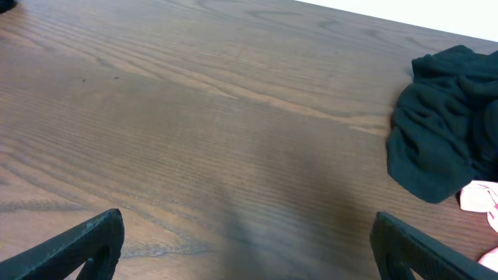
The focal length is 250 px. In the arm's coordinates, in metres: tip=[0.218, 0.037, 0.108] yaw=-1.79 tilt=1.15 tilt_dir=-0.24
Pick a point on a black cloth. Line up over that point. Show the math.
Black cloth: pixel (443, 137)
Spot straight below the gripper: below the picture
Gap right in the picture ~ 0.204 m
Gap up in the picture ~ 0.134 m
Picture right, in the arm's axes = (cos(yaw), sin(yaw)) = (cos(-1.79), sin(-1.79)) = (-0.217, -0.976)
Picture up, in the arm's axes = (-sin(yaw), cos(yaw)) = (0.976, -0.217)
Move = gap right * picture right + gap up * picture up = 0.204 * (-0.217, -0.976) + 0.134 * (0.976, -0.217) = (0.087, -0.228) m
New position = tip + move = (0.218, 0.037) + (0.087, -0.228) = (0.305, -0.191) m
Distance to move = sqrt(0.087**2 + (-0.228)**2) = 0.244 m
Lined up before moving (within 0.02 m)? 0.244 >= 0.02, so no
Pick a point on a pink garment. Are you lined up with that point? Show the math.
Pink garment: pixel (479, 191)
Spot straight below the gripper: below the picture
Gap right in the picture ~ 0.228 m
Gap up in the picture ~ 0.086 m
Picture right, in the arm's axes = (cos(yaw), sin(yaw)) = (cos(-1.79), sin(-1.79)) = (-0.217, -0.976)
Picture up, in the arm's axes = (-sin(yaw), cos(yaw)) = (0.976, -0.217)
Move = gap right * picture right + gap up * picture up = 0.228 * (-0.217, -0.976) + 0.086 * (0.976, -0.217) = (0.034, -0.241) m
New position = tip + move = (0.218, 0.037) + (0.034, -0.241) = (0.252, -0.204) m
Distance to move = sqrt(0.034**2 + (-0.241)**2) = 0.243 m
Lined up (within 0.02 m)? 0.243 >= 0.02, so no
